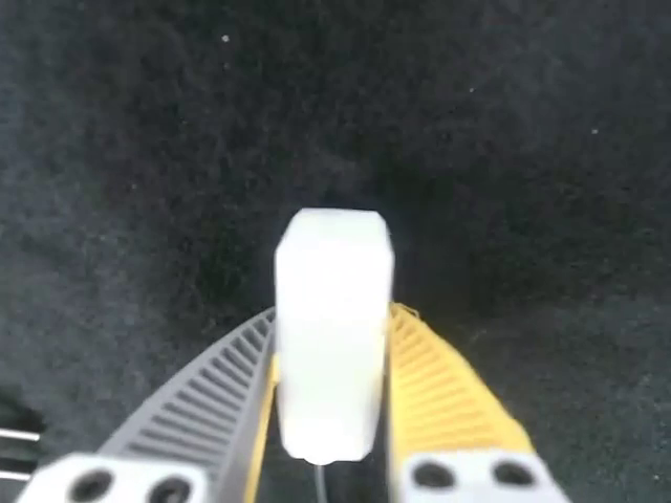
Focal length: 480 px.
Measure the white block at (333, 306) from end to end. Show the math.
True size ≈ 6.0 cm
Edges: (333, 209), (333, 461)
Apparent size = 461 − 209 = 252 px
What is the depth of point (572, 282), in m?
0.114
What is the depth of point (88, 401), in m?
0.130
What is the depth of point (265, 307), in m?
0.119
